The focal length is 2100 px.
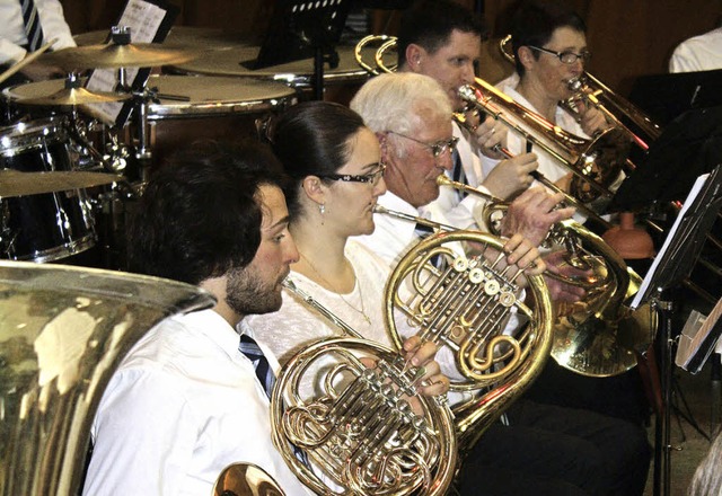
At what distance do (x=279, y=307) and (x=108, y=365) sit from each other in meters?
1.75

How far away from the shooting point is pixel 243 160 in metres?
3.90

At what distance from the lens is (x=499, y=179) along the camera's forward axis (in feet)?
19.2

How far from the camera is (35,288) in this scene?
178 cm

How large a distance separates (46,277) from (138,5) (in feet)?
16.8

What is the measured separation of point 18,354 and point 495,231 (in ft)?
12.1

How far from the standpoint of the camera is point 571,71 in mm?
7227

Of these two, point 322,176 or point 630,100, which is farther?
point 630,100

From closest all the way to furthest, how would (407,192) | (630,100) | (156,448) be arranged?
(156,448) → (407,192) → (630,100)

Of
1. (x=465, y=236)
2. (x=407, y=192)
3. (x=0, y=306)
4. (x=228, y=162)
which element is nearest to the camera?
(x=0, y=306)

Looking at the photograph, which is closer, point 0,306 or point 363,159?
point 0,306

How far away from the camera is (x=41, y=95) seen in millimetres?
6070

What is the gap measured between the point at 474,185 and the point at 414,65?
577mm

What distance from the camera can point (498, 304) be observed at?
4687mm

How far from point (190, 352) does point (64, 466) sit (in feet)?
4.50

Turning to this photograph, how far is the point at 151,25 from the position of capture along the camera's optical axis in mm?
6609

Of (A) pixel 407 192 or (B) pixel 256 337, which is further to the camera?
(A) pixel 407 192

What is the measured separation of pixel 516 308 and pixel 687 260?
16.6 inches

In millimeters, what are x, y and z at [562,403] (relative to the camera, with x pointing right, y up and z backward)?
(579, -446, -6031)

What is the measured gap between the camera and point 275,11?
24.5ft

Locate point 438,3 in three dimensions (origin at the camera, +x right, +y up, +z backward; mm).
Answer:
(255, 807, -6937)

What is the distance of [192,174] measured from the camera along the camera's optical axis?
3729 millimetres

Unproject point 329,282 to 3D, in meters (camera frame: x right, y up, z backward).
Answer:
(-0.07, -0.08, -4.68)
